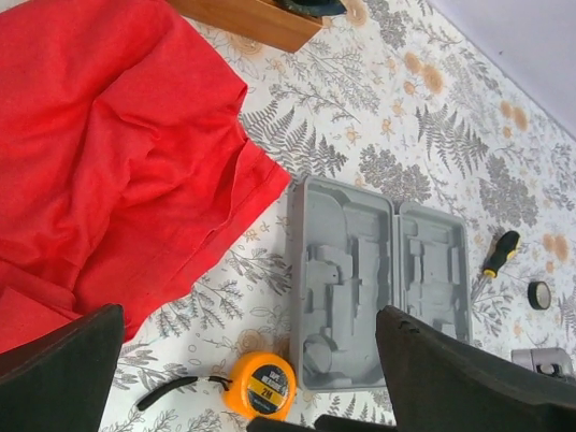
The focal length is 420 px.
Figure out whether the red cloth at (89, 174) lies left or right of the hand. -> Left
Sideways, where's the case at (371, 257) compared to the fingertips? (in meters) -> Right 0.12 meters
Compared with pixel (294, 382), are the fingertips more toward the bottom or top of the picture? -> Top
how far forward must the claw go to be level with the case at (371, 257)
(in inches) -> Approximately 8 inches
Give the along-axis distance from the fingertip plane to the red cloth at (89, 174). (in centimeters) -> Approximately 14 centimeters
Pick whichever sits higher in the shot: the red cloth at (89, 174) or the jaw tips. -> The red cloth at (89, 174)
